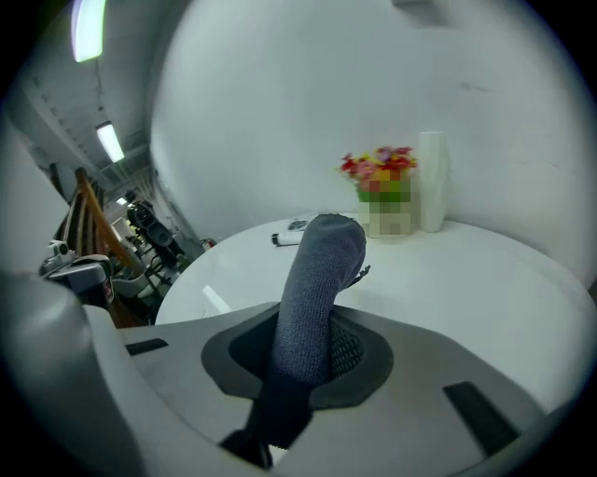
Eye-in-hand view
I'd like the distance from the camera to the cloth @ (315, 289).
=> ~8.3 centimeters
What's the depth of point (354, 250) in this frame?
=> ~10.8 centimeters
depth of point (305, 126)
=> ~34.6 centimeters
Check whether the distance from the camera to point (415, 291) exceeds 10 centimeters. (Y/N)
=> Y
